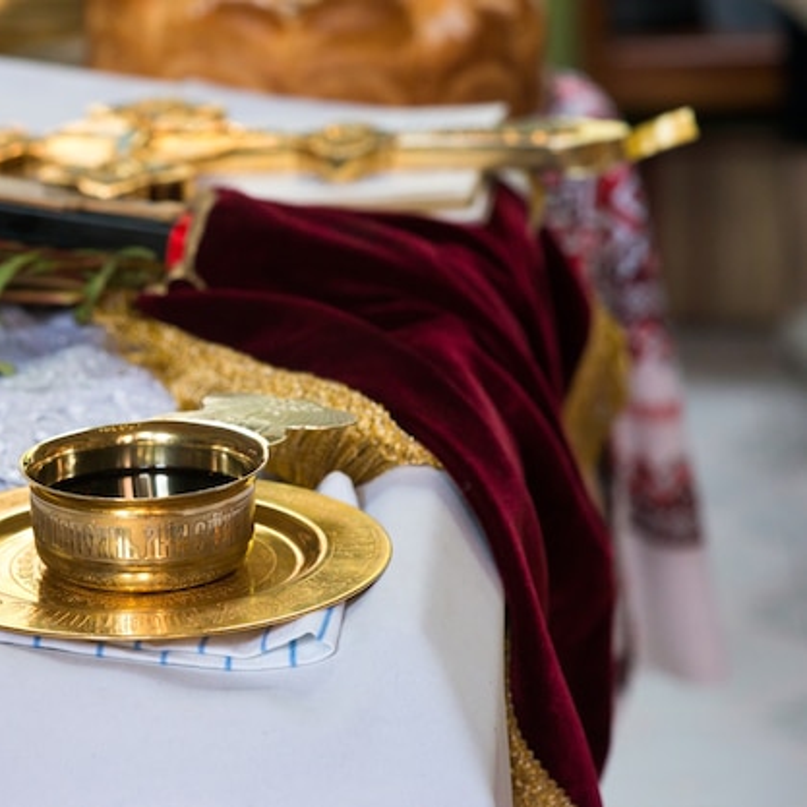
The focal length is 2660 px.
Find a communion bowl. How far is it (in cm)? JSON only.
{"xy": [144, 504], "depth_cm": 82.5}
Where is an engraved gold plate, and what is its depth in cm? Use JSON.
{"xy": [49, 606], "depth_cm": 83.5}
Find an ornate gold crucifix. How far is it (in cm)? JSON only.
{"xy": [322, 151], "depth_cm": 130.2}
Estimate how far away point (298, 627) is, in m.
0.826
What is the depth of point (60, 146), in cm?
131.4
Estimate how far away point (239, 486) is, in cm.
83.9
